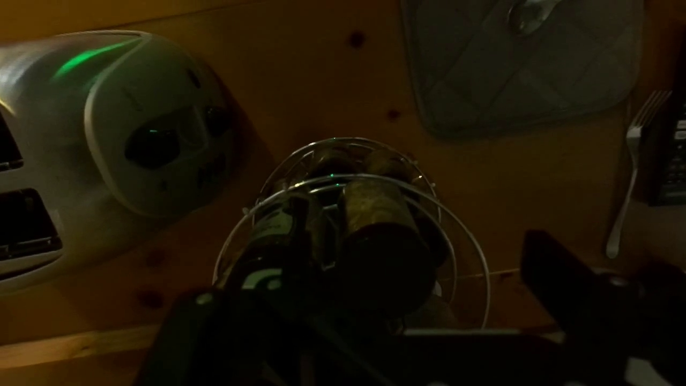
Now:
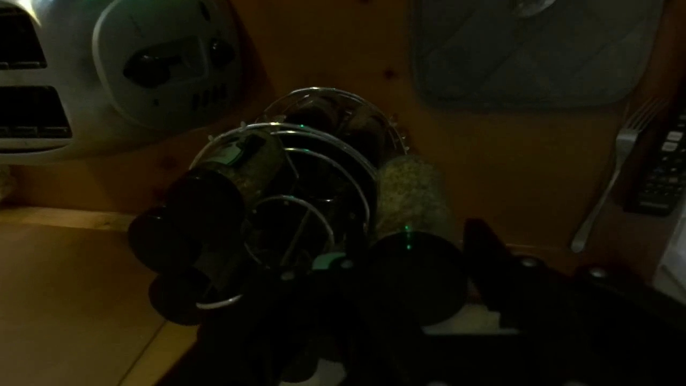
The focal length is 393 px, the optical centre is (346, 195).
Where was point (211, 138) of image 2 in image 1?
[246, 211]
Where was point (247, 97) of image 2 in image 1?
[242, 167]
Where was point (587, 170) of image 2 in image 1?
[606, 174]
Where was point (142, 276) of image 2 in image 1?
out of view
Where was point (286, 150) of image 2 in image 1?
[324, 209]
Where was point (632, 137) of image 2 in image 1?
[638, 134]
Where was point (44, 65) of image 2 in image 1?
[17, 164]
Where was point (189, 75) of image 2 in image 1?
[193, 148]
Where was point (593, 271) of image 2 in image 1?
on the gripper
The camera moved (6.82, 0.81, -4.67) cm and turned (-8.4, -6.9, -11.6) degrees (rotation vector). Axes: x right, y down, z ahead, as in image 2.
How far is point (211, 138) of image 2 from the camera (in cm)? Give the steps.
In image 1: (246, 211)
Lens distortion: small
Corrected for the turn = (246, 211) rotated by (8.4, 6.9, 11.6) degrees = (299, 138)
Disparity in x = 299 - 211 = 88 px
Pixels from centre = 299 - 346 = -47 px
Depth = (focal length * move right - pixels from centre * move ahead) / disparity = (393 * 6.82 - (-47) * (-4.67)) / 88 = (2680.26 - 219.49) / 88 = 2460.77 / 88 = 28.0 cm
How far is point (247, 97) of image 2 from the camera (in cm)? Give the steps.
In image 1: (242, 167)
Lens distortion: small
Corrected for the turn = (242, 167) rotated by (8.4, 6.9, 11.6) degrees = (303, 94)
Disparity in x = 303 - 247 = 56 px
Pixels from centre = 303 - 346 = -43 px
Depth = (focal length * move right - pixels from centre * move ahead) / disparity = (393 * 6.82 - (-43) * (-4.67)) / 56 = (2680.26 - 200.81) / 56 = 2479.45 / 56 = 44.3 cm
